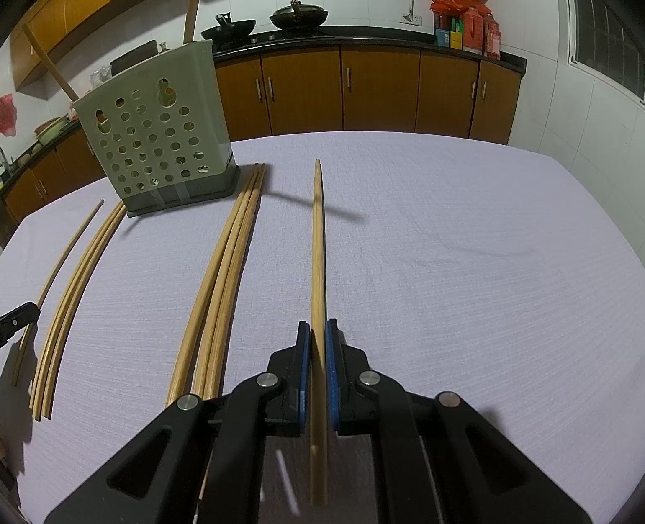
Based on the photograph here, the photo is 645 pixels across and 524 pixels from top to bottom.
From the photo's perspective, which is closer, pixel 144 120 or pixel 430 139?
pixel 144 120

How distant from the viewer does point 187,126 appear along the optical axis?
0.168 metres

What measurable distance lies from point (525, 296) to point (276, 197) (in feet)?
0.695

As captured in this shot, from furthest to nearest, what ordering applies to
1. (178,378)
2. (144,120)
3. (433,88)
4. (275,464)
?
(433,88)
(144,120)
(178,378)
(275,464)

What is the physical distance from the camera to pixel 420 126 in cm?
126.3

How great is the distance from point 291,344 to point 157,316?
93 mm

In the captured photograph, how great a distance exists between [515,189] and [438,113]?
1322 millimetres

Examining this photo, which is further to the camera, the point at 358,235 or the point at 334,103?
the point at 334,103

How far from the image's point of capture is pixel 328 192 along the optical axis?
0.714ft

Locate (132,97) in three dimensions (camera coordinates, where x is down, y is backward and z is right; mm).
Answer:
(-131, -130, -150)

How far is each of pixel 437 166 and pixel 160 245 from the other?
283 millimetres

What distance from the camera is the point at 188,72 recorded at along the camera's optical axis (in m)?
0.132

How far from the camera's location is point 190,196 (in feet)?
0.724

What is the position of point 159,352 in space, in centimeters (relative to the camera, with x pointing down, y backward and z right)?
(5.4, -12.5, -9.7)

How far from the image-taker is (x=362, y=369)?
0.282 feet

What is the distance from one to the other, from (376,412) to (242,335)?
0.092 m

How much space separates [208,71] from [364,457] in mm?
273

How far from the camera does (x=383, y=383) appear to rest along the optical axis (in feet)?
0.243

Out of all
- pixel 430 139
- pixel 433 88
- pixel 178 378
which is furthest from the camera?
pixel 433 88

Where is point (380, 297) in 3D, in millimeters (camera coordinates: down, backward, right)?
(20, -145, 33)

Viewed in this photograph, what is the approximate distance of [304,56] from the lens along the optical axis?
0.939 metres

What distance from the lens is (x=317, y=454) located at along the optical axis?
90 mm
